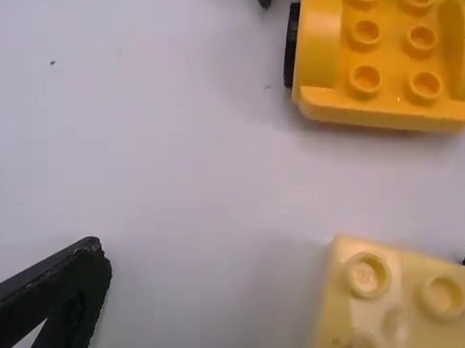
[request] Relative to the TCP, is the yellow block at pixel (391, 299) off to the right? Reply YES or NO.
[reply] YES
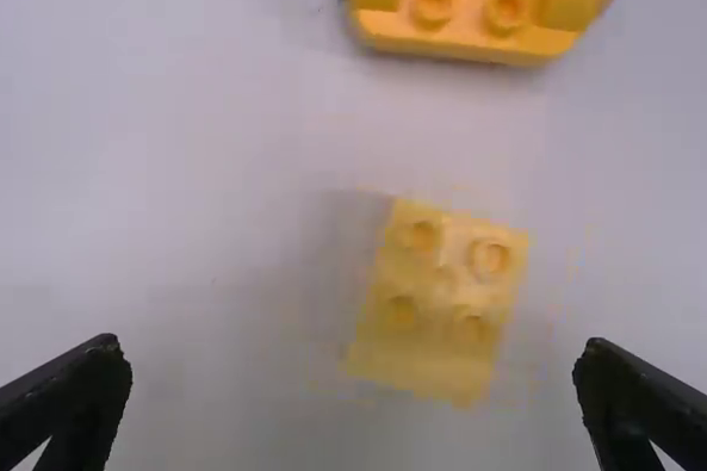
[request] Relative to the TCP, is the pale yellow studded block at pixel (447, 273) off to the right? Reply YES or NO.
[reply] YES
